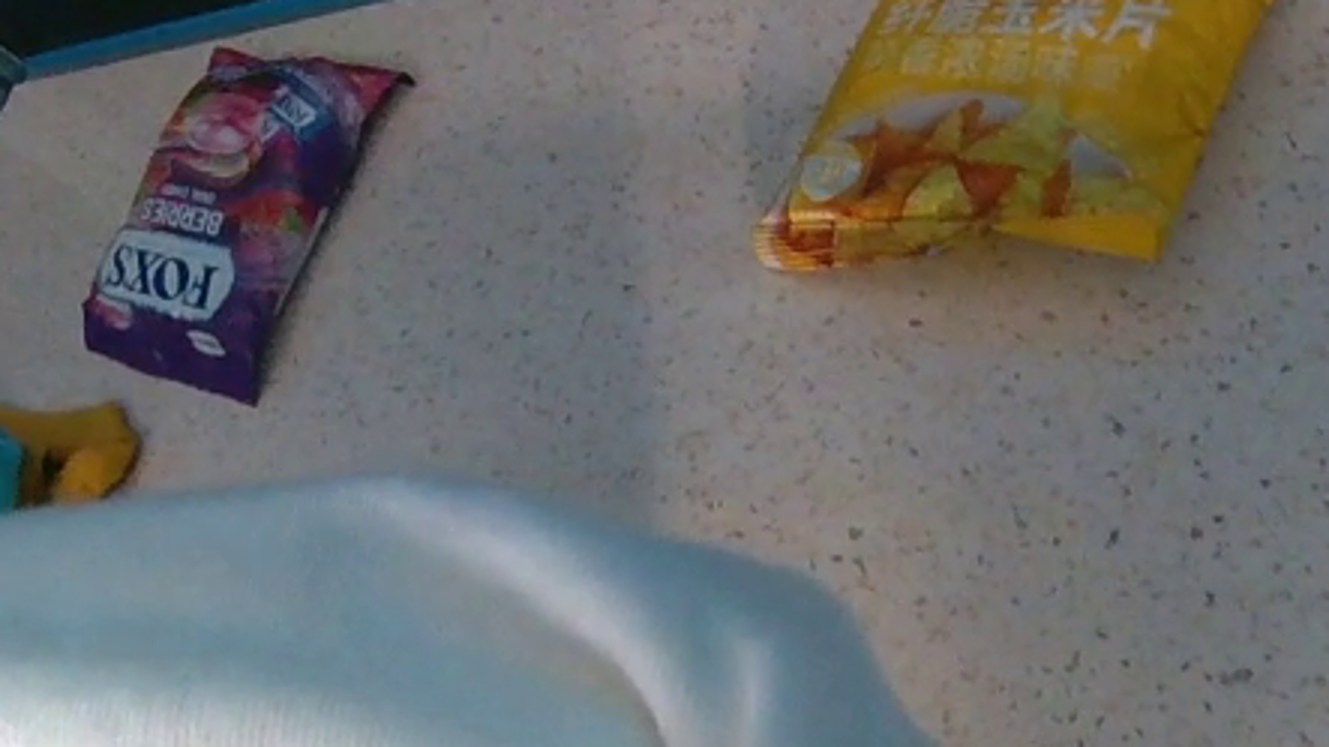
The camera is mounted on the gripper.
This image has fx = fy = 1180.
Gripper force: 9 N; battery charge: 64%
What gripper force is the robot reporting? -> 9 N
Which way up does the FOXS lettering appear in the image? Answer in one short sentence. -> The FOXS lettering appears upside down.
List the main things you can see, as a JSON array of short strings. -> ["purple Foxs berries packet", "yellow snack packet with Chinese writing", "pale shiny fabric-like item", "yellow and teal object at the left edge", "speckled surface"]
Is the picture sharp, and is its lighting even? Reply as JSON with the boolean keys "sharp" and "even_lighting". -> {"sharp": false, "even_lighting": false}
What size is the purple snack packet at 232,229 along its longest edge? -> 157 millimeters
